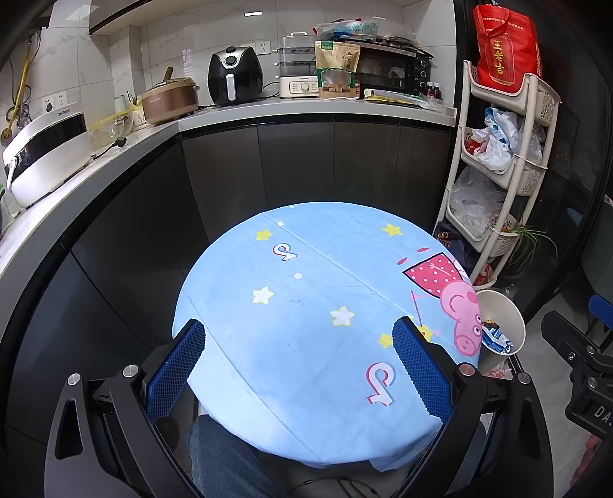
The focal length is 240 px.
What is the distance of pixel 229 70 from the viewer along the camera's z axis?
74.7 cm

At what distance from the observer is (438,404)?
61mm

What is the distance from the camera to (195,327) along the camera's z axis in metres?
0.100

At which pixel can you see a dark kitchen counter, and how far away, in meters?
(267, 111), 0.762 meters

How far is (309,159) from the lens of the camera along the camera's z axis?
0.920m

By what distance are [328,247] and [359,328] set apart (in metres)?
0.194

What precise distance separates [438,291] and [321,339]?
236mm

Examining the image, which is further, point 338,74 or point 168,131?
point 338,74

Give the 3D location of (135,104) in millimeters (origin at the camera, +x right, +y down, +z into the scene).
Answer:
(-886, -818, 823)

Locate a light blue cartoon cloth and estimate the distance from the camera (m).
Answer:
(306, 306), 0.374 m

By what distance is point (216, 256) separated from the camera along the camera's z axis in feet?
1.552

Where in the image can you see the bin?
[505, 326]

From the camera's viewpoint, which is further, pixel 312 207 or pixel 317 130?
pixel 317 130

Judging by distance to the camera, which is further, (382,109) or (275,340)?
(382,109)

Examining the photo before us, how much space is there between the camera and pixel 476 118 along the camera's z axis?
60.2 centimetres

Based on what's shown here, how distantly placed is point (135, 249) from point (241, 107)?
2.057 ft

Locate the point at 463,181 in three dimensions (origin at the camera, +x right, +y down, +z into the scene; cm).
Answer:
(71.5, -33.4, 81.2)

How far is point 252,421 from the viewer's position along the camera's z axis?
0.770ft

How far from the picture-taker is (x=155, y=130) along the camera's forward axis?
1.979ft

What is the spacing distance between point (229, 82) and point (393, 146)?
0.763 metres
